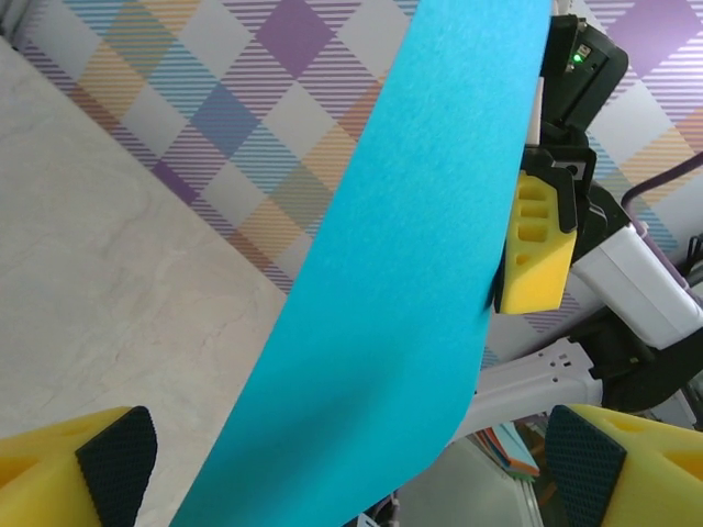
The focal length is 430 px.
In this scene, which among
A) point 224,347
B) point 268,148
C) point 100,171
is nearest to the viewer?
point 224,347

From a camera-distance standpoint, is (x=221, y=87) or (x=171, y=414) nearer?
(x=171, y=414)

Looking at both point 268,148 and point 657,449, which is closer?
point 657,449

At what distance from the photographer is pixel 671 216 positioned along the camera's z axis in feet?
2.22

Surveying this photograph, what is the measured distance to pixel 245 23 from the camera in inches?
25.41

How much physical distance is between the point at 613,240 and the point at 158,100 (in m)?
0.69

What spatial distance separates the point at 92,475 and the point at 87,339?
0.41 metres

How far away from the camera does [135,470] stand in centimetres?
8.6

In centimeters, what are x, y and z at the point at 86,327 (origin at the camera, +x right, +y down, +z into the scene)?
(-26.0, 6.3, 43.0)

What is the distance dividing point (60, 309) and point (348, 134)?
1.543 ft

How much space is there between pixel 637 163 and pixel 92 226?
0.77 meters

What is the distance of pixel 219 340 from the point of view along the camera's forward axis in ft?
1.82

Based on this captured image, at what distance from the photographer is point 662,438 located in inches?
2.81

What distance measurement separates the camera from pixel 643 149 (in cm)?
64.2

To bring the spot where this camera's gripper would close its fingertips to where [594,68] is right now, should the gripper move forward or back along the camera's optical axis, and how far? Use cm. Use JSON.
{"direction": "forward", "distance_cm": 15.6}

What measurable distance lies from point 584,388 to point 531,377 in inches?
2.00

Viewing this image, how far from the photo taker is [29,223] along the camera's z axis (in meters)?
0.46

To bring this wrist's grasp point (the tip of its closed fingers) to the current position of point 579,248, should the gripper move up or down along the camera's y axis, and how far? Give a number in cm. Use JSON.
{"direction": "up", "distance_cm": 4.7}

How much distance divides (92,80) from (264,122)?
29.4cm

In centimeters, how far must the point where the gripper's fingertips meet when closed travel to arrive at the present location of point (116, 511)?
4.7

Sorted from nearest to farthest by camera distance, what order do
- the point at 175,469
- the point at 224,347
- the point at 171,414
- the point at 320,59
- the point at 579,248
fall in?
the point at 579,248 < the point at 175,469 < the point at 171,414 < the point at 224,347 < the point at 320,59

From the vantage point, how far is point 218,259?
2.167 feet

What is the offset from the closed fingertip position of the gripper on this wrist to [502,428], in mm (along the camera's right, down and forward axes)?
(336, 315, 824)

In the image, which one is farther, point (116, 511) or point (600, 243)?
point (600, 243)

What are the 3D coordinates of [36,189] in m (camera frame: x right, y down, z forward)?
(-0.357, -0.088, 0.494)

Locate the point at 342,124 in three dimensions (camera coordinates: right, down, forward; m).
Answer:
(-0.005, -0.225, 0.691)

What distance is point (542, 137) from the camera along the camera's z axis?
0.27 metres
